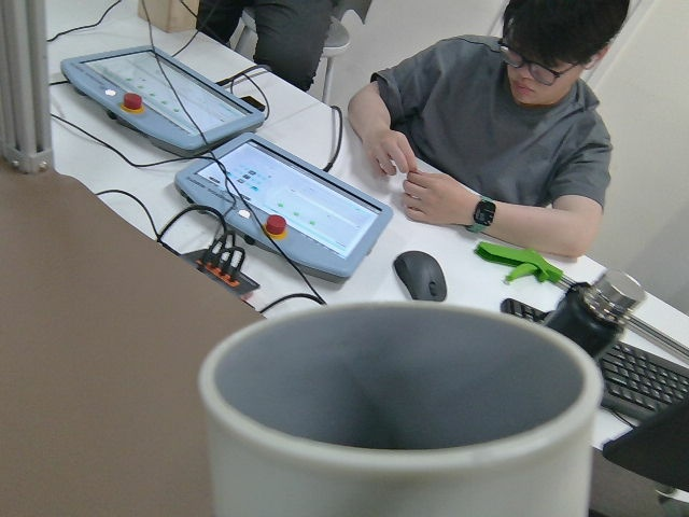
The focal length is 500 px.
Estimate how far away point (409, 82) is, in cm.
110.0
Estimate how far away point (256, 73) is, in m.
1.119
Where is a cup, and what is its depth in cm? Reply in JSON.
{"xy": [407, 408], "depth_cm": 14.6}
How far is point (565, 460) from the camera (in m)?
0.090
